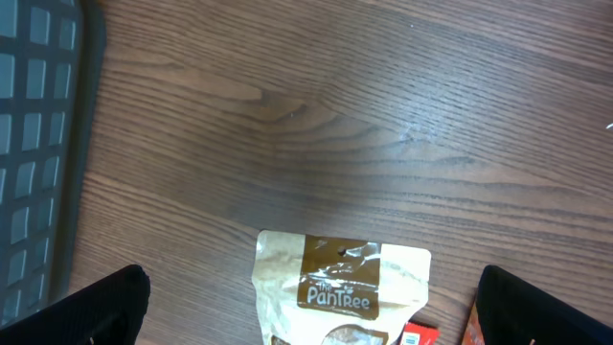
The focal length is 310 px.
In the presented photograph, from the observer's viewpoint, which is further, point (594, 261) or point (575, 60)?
point (594, 261)

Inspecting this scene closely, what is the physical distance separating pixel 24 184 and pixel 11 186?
0.01 meters

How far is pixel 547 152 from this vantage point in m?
0.25

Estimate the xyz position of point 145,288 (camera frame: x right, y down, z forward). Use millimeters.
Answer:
(-50, 35, 95)

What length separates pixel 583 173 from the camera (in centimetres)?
25.4

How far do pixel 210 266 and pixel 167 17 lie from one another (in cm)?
22.9

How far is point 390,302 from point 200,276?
0.596 feet

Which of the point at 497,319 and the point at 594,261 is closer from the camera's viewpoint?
the point at 497,319

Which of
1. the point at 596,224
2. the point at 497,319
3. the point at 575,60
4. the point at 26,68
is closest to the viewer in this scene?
the point at 497,319

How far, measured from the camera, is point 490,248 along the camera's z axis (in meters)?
0.27

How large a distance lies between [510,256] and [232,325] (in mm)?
270

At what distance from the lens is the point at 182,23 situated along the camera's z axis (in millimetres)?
264

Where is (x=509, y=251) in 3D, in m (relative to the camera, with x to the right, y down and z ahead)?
(0.177, 0.069, 0.272)

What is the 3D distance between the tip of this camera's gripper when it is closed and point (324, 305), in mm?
191

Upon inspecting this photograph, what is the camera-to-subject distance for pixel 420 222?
0.901ft

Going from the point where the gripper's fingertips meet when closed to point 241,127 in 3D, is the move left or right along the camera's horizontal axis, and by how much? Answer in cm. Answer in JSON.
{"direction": "left", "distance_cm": 5.8}

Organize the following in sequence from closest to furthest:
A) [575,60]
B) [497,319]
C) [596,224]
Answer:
[497,319], [575,60], [596,224]

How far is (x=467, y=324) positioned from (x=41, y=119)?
38.9 cm

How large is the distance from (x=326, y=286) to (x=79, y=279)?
26.2 centimetres

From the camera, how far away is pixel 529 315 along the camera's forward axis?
6.8 centimetres

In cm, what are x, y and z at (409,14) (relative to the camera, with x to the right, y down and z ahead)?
(8.1, -12.6, 24.6)

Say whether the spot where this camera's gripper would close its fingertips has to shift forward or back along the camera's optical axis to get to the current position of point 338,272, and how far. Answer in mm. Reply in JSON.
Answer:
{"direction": "forward", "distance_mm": 179}

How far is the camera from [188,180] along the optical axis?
289 millimetres

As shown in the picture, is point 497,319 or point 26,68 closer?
point 497,319

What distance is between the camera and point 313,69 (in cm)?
26.0

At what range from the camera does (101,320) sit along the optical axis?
7.6 cm

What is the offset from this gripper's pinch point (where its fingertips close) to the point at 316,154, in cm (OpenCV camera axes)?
(0.8, -5.0, 17.7)
